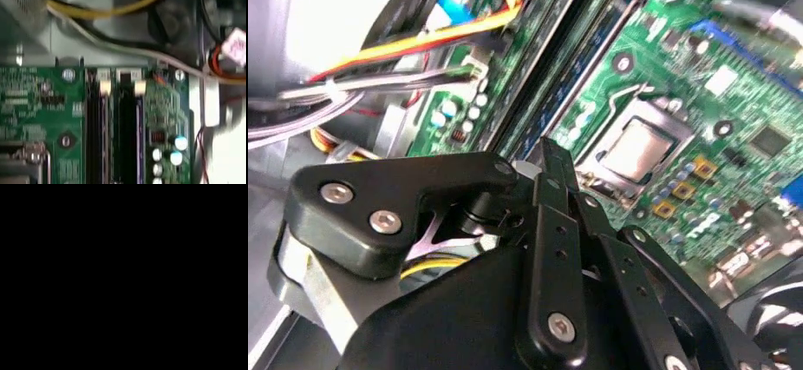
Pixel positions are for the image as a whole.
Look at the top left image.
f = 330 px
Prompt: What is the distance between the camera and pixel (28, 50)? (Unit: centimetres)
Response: 19.7 centimetres or so.

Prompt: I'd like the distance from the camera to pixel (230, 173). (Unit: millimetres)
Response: Looks like 235 millimetres.

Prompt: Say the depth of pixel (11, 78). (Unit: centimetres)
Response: It's roughly 20.8 centimetres from the lens.

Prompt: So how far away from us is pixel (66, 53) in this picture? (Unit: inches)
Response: About 8.7 inches.

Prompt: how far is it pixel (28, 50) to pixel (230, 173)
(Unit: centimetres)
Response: Around 16.0 centimetres, point to point.

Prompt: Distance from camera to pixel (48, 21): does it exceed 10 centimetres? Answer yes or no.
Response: yes

